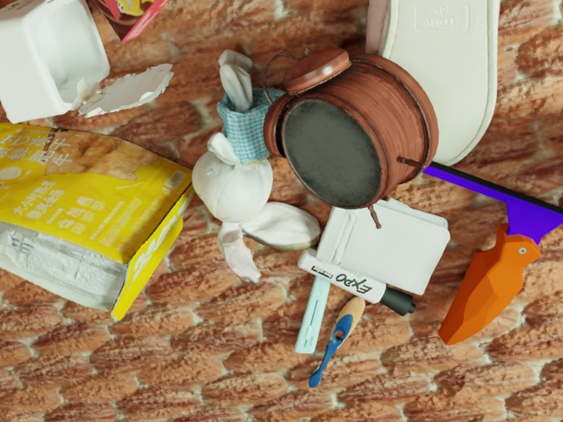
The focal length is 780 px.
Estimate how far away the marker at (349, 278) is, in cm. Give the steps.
Opposite edges: (300, 256), (413, 311)
Physical size across the line of sight ≈ 12.5 cm
Size in pixels = √((413 − 300)² + (311 − 256)²) = 126 px
Distance from the camera = focal length × physical size / size in pixels = 780 × 12.5 / 126 = 77.4 cm
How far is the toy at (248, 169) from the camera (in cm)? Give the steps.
Opposite edges: (224, 50), (301, 249)
Physical size across the line of sight ≈ 19.6 cm
Size in pixels = √((301 − 224)² + (249 − 50)²) = 213 px
Distance from the camera = focal length × physical size / size in pixels = 780 × 19.6 / 213 = 71.8 cm
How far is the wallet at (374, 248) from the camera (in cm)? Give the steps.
Opposite edges: (327, 220), (439, 260)
Physical size across the line of sight ≈ 11.4 cm
Size in pixels = √((439 − 327)² + (260 − 220)²) = 119 px
Distance from the camera = focal length × physical size / size in pixels = 780 × 11.4 / 119 = 74.7 cm
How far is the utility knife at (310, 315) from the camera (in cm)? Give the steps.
Opposite edges: (322, 278), (303, 353)
Physical size across the line of sight ≈ 8.1 cm
Size in pixels = √((322 − 303)² + (353 − 278)²) = 77 px
Distance from the camera = focal length × physical size / size in pixels = 780 × 8.1 / 77 = 82.1 cm
